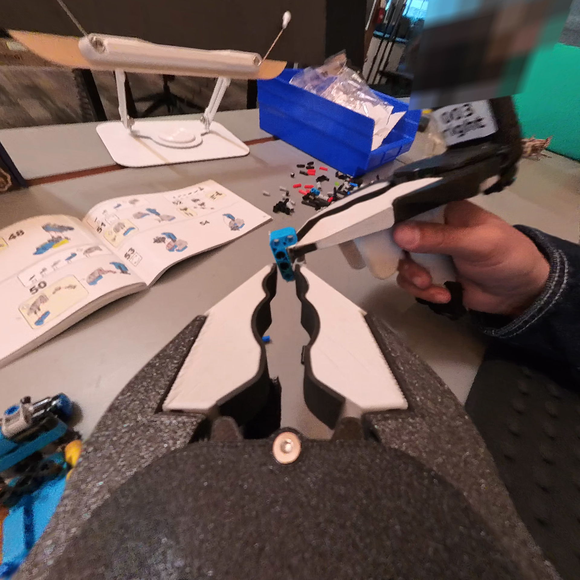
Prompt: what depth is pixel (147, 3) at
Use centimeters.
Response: around 26.8 centimeters

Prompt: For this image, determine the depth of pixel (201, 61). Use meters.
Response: around 0.306 meters

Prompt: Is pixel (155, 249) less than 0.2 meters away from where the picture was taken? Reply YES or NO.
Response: NO

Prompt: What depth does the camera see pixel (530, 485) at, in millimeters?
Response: around 162 millimeters

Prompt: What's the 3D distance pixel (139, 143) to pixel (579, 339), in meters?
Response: around 0.597 meters

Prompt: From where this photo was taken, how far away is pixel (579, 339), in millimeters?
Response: around 191 millimeters

